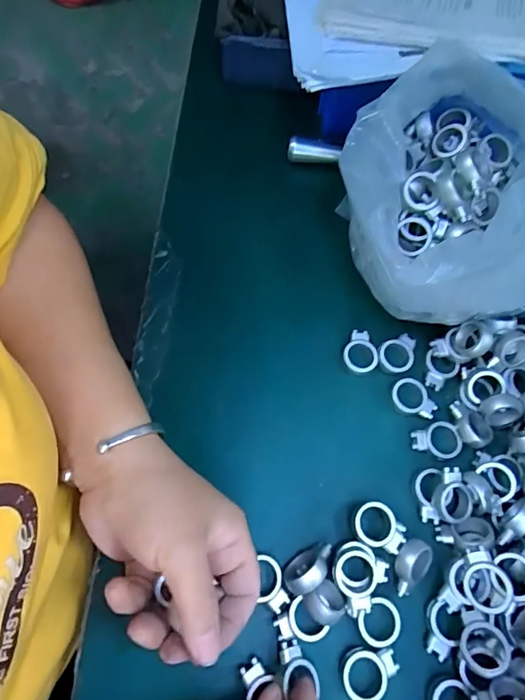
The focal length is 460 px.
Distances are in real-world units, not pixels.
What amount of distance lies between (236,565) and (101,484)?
8.4 centimetres

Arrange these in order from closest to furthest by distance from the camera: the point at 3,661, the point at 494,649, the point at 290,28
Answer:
the point at 3,661 → the point at 494,649 → the point at 290,28

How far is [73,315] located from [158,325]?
0.085 metres

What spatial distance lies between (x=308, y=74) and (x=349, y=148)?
69mm

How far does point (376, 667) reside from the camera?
278mm

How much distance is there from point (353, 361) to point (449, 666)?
0.629 feet

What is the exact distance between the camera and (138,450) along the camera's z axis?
0.808 feet

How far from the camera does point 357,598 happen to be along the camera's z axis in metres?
0.280

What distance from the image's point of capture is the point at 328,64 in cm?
31.9

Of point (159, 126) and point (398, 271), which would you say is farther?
point (159, 126)

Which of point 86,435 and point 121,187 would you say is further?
point 121,187

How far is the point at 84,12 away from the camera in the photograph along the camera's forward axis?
1680mm

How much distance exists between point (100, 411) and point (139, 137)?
1.420 metres

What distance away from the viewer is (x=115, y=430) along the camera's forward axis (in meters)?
0.248

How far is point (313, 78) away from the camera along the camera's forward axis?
30.8cm

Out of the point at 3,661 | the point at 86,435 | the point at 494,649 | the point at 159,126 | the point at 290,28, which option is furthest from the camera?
the point at 159,126

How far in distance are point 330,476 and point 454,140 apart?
0.258m

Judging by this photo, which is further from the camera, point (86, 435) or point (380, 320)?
point (380, 320)

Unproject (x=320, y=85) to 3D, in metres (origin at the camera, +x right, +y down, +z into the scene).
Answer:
(0.041, -0.188, 0.314)

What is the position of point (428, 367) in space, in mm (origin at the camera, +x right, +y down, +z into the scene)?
(123, 12, 340)

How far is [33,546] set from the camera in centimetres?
21.1

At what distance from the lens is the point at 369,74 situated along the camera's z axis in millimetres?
317

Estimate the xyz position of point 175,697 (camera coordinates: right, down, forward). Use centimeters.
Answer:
(-5.0, 19.9, 28.0)
